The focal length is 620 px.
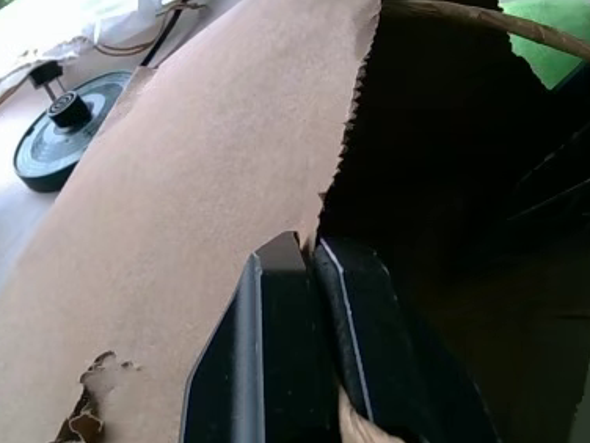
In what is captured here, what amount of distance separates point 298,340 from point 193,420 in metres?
0.014

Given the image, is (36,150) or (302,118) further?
(36,150)

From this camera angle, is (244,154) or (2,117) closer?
(244,154)

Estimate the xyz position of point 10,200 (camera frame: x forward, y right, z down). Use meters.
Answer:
(0.471, -0.222, -0.016)

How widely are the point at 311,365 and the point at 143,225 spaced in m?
0.096

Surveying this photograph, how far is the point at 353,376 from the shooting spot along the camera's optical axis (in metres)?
0.065

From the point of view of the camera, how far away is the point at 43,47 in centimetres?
55.4

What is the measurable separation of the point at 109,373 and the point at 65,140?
36.7cm

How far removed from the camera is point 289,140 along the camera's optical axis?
0.427ft

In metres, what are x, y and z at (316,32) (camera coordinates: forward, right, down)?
(0.144, 0.005, -0.043)

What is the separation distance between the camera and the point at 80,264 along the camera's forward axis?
0.160 m

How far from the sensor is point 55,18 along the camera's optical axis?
569 mm

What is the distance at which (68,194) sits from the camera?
19.2cm

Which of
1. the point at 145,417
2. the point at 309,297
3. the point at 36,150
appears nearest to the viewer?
the point at 309,297

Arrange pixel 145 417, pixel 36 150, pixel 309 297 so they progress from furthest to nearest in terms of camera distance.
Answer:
pixel 36 150, pixel 145 417, pixel 309 297

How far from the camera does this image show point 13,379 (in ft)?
0.491

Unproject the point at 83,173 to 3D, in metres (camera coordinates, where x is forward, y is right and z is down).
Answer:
(0.194, -0.067, -0.015)

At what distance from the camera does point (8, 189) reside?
1.591ft

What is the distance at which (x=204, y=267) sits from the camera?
126 millimetres

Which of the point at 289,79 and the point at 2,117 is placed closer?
the point at 289,79

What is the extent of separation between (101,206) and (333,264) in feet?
0.361

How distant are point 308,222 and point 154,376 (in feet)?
0.137
